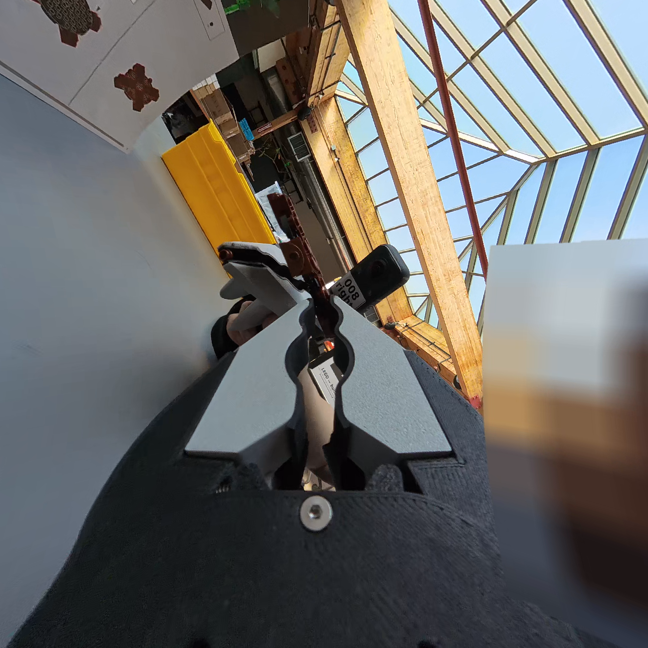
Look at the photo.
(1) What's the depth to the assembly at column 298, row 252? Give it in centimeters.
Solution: 13.2 cm
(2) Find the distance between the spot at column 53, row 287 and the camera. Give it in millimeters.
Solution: 148 mm
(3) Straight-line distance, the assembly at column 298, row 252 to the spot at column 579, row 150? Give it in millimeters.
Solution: 7066 mm
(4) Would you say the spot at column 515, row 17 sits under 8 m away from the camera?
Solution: yes
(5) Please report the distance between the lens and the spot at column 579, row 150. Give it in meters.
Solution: 4.728 m
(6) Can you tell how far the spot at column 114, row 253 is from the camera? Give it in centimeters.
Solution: 21.4 cm
